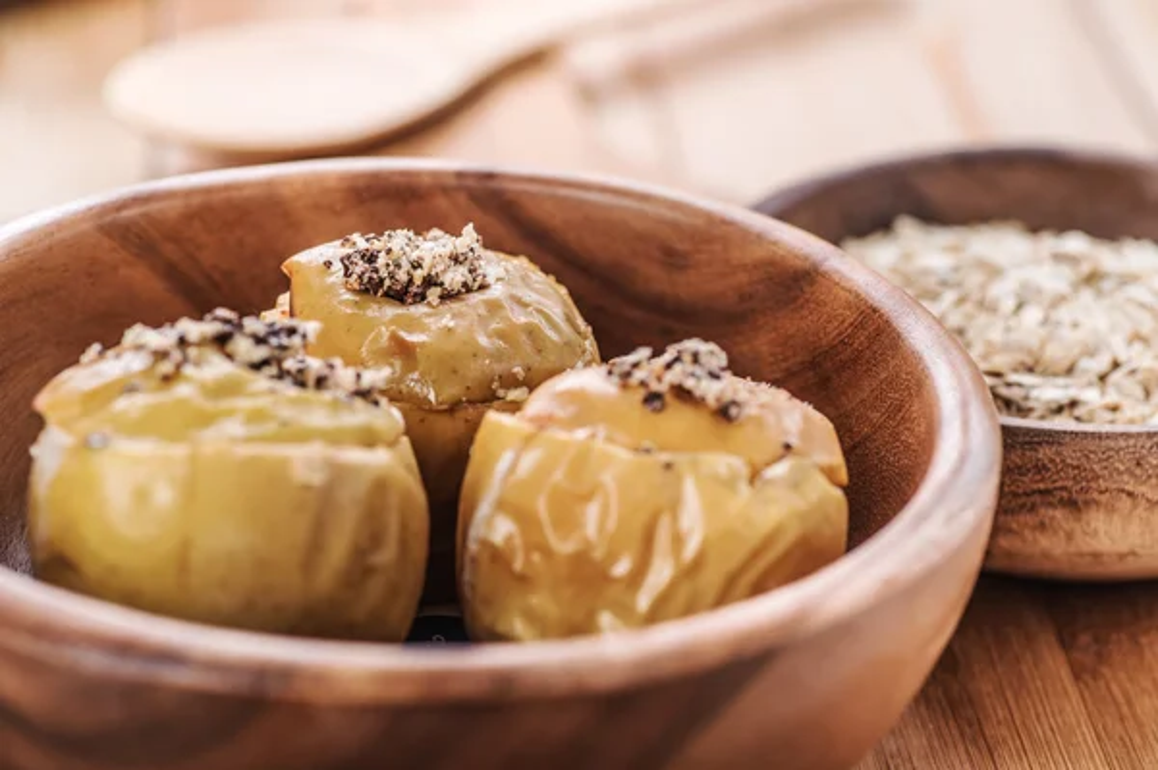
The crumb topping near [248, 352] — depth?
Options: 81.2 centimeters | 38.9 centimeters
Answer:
38.9 centimeters
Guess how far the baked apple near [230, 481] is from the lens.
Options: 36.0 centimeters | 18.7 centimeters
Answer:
36.0 centimeters
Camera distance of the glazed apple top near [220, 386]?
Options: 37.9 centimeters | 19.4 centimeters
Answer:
37.9 centimeters
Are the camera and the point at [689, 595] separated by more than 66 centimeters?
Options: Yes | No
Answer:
No
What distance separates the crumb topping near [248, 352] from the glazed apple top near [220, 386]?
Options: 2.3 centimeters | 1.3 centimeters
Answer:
1.3 centimeters
